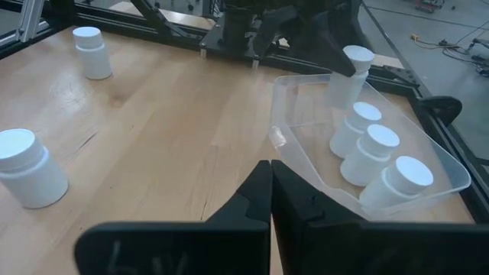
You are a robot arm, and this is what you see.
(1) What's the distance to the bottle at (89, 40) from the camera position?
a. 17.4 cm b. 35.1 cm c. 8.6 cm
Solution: b
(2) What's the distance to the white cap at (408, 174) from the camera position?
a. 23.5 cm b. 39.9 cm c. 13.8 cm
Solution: a
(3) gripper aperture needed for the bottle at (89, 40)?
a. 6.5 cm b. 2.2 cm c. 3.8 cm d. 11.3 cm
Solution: c
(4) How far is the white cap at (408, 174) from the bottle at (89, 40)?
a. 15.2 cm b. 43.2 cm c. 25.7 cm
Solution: b
